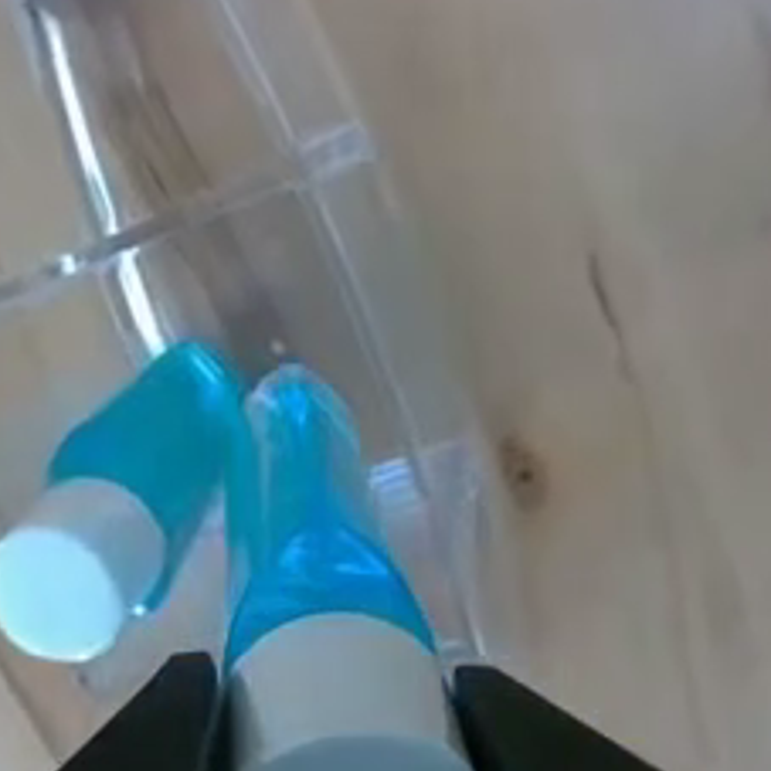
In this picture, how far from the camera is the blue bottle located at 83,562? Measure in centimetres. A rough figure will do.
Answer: About 15 centimetres
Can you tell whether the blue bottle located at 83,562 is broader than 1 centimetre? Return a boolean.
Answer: True
